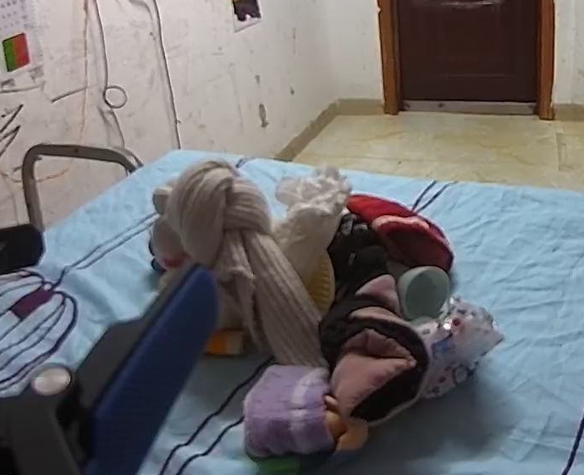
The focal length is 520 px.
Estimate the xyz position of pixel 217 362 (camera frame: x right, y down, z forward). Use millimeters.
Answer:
(-46, 73, 299)

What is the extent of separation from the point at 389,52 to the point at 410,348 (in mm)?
2569

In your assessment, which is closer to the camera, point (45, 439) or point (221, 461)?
point (45, 439)

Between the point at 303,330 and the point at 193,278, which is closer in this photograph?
the point at 193,278

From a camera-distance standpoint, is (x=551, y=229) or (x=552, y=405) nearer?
(x=552, y=405)

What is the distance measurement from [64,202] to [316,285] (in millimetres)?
1112

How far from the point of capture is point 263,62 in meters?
2.07

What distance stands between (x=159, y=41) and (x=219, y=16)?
0.35 m

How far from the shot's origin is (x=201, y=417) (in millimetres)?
265

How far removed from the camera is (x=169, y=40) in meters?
1.52

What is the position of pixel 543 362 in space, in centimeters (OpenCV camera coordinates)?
(13.0, 7.3, 25.3)

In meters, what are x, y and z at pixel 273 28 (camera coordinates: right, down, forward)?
(-0.103, -0.877, 2.108)

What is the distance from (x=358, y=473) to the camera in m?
0.22

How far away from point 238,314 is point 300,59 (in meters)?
2.27

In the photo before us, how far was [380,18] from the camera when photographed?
246.2 centimetres

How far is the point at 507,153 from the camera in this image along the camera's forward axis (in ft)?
6.95

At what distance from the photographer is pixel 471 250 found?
1.159ft

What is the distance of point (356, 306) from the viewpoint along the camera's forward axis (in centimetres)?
25.3

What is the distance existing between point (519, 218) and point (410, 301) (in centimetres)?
13.6

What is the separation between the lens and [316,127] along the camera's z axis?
2.60 m

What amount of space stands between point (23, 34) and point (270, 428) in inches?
45.44

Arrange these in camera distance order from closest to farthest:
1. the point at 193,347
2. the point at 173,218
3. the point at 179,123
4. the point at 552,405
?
the point at 193,347 < the point at 552,405 < the point at 173,218 < the point at 179,123

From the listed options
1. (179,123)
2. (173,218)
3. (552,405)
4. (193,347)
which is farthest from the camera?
(179,123)
